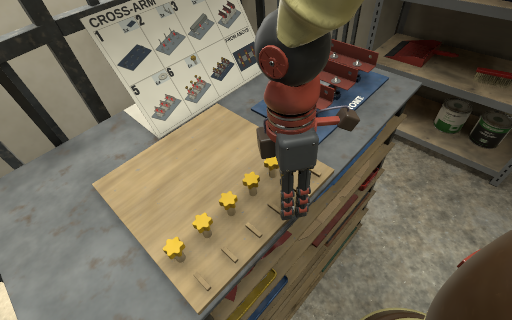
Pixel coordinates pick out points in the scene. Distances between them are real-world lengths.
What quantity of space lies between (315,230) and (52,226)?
24.17 inches

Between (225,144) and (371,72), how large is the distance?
1.633 feet

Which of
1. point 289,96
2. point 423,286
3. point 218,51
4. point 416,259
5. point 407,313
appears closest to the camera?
point 289,96

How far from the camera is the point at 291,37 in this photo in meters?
0.257

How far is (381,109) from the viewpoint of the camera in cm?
72.1

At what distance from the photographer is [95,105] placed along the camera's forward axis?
836 mm

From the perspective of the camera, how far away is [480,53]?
1.565 meters

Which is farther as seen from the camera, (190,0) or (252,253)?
(190,0)

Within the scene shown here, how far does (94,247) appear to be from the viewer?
52.2 centimetres

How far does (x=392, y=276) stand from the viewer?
1.257 m

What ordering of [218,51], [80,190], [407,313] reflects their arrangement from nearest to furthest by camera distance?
[80,190] < [218,51] < [407,313]

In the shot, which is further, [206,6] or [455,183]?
[455,183]

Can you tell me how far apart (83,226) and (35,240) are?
0.090 meters

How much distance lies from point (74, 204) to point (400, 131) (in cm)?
174.8

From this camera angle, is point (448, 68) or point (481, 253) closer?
point (481, 253)

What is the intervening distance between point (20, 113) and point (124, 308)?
1.915m

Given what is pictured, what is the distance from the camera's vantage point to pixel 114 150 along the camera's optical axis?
69.8 centimetres

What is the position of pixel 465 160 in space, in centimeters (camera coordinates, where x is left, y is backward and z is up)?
(-117.3, -155.7, -0.3)

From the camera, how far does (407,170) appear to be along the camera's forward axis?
1648mm

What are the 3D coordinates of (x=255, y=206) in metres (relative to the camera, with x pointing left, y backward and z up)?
(0.001, -0.540, -0.090)

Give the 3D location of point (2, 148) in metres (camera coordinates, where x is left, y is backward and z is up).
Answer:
(0.632, -0.693, 0.029)

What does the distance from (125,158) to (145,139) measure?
2.83 inches

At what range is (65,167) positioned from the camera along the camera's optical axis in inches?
26.45
